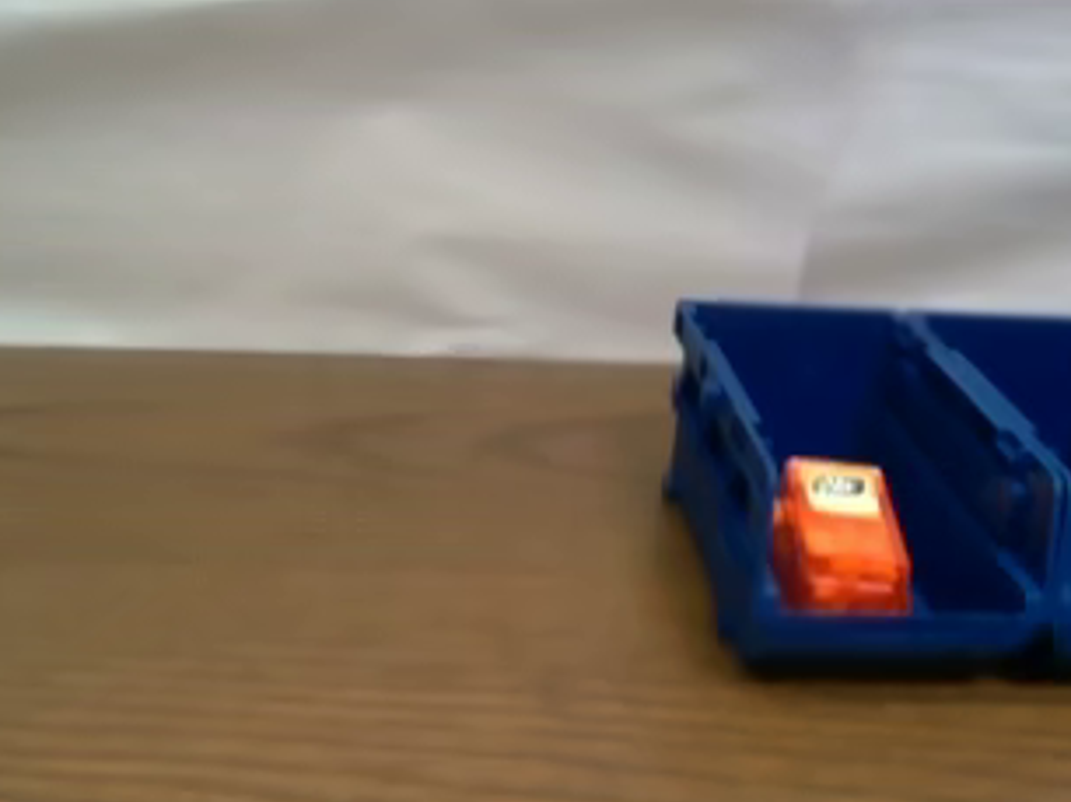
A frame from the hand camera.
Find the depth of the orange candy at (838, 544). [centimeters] 39.2 cm
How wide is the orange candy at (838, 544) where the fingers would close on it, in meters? 0.044 m
